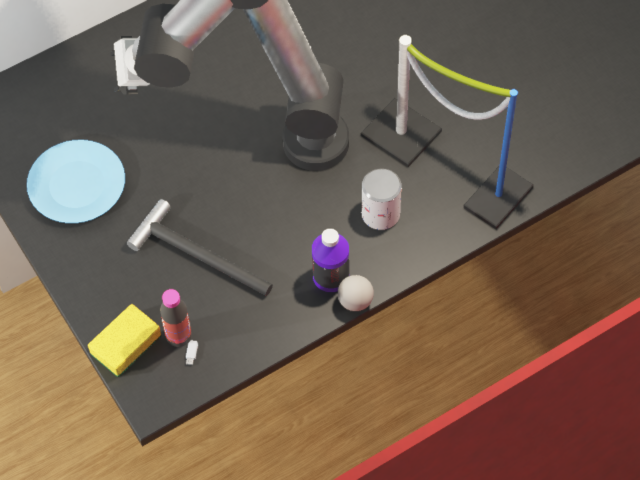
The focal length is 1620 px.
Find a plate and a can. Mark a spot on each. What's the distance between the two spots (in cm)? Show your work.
Plate: at (75, 181), depth ≈ 317.4 cm
Can: at (381, 199), depth ≈ 301.6 cm
Offset across the image ≈ 59.5 cm
Depth offset = 317.4 - 301.6 = 15.8 cm
Straight-line distance = √(offset across the image² + depth offset²) = √(59.5² + 15.8²) = 61.6 cm
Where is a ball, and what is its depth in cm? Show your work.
Pixel: (355, 293)
Edges: (338, 293), (373, 293)
Apparent span = 373 - 338 = 35 px
Physical span ≈ 6.4 cm
Depth = focal length · physical span / apparent span = 1620 · 6.4 / 35 = 296.2 cm
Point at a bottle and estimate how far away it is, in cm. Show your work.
Pixel: (330, 260)
Edges: (312, 260), (348, 260)
Apparent span = 348 - 312 = 36 px
Physical span ≈ 6.6 cm
Depth = focal length · physical span / apparent span = 1620 · 6.6 / 36 = 297.0 cm
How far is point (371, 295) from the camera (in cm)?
298.8
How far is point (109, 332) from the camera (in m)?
2.969
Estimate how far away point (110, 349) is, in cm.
295.2
